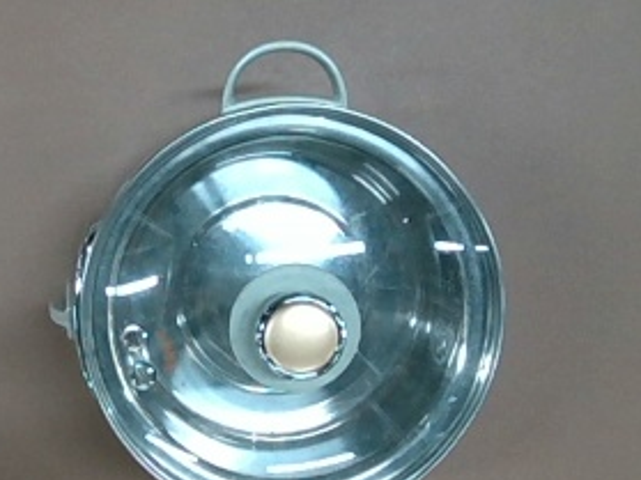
Between the spot at pixel (x=465, y=393) and the spot at pixel (x=251, y=334), what's the distance (centimeters)? No need to be exact.

14 cm.

What's the depth to the pot @ (x=290, y=329) (centimeters)? No need to be exact.

46 cm.

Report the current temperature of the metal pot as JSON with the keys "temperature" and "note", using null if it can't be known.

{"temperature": null, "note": "The pot's temperature can't be told from the photo."}

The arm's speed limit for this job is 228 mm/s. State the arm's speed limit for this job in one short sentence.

The arm's speed limit is 228 mm/s.

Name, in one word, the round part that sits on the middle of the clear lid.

Knob

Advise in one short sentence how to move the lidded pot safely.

Keep the pot level and move it slowly so the clear lid doesn't slide off.

